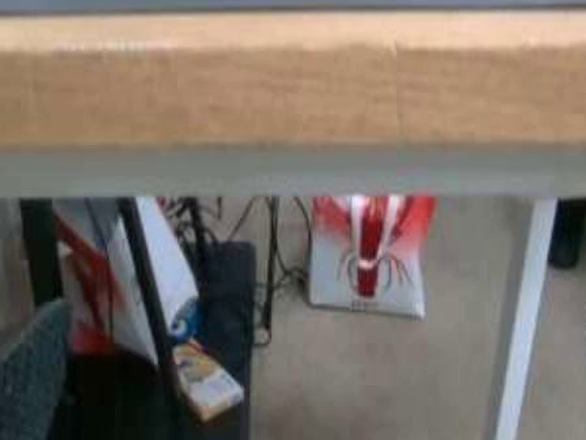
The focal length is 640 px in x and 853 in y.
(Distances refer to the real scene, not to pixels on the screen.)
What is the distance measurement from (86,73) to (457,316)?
1.498 m

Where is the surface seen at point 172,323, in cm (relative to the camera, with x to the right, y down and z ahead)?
(-23.1, 15.0, 121.0)

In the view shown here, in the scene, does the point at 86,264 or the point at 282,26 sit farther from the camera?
the point at 86,264

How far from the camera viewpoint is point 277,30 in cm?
16.9

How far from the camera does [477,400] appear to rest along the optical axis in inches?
51.90

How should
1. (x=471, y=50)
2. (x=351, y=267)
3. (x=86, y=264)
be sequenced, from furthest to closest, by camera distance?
(x=351, y=267) → (x=86, y=264) → (x=471, y=50)

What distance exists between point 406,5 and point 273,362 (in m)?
1.259

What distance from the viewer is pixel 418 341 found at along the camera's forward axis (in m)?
1.483

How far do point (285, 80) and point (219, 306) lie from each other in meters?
1.294

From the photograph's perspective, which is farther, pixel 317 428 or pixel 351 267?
pixel 351 267

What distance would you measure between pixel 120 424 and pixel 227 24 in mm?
1040

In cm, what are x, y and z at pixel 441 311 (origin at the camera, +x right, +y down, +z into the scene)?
(36.9, 17.3, 159.1)

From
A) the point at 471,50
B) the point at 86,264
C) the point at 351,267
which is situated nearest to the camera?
the point at 471,50

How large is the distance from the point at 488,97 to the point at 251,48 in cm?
5.8

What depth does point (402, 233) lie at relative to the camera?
1.498m

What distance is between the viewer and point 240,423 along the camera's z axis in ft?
3.714

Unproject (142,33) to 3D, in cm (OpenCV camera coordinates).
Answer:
(-3.9, -3.6, 16.6)

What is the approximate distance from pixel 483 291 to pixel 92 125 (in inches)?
63.81

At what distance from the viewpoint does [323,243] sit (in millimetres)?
1550

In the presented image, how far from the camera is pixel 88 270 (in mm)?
1121

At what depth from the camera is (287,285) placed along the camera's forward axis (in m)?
1.681

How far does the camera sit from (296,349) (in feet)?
4.775

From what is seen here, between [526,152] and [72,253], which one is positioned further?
[72,253]
